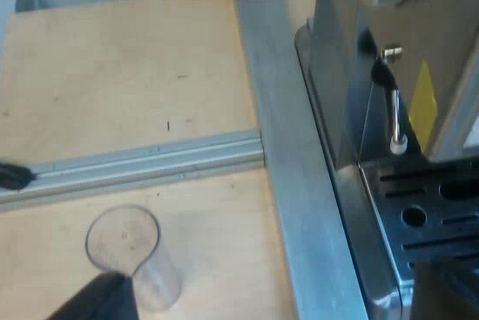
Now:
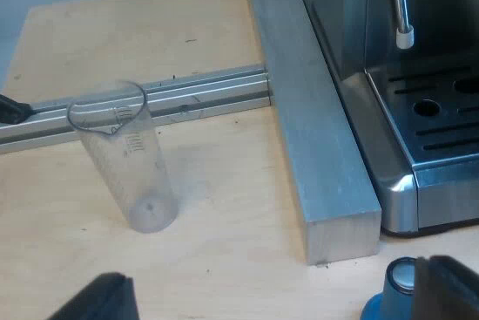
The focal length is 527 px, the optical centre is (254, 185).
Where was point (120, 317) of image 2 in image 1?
on the gripper
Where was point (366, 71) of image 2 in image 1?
[359, 165]
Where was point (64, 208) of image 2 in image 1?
[72, 282]
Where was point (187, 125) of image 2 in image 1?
[185, 187]
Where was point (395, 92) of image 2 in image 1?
[386, 195]
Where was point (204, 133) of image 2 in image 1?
[201, 198]
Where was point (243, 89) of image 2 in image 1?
[239, 156]
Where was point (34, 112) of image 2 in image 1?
[34, 175]
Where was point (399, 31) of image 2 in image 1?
[393, 141]
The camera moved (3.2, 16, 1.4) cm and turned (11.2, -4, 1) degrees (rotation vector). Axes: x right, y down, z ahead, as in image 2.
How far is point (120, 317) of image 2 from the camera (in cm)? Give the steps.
In image 1: it moves with the camera, so can't triangulate
Depth by eye ≈ 10.9 cm
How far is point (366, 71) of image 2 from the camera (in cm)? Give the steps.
In image 1: (359, 165)
Lens distortion: small
Corrected for the turn = (359, 165) rotated by (-11.2, 4, -1) degrees = (400, 267)
Shift in y = 267 − 71 = 196 px
Pixels from centre = 267 − 185 = 82 px
Depth = (focal length × move down − pixels from centre × move ahead) / shift = (527 × 16 − 82 × 1.4) / 196 = (8432 − 114.8) / 196 = 8317.2 / 196 = 42.4 cm
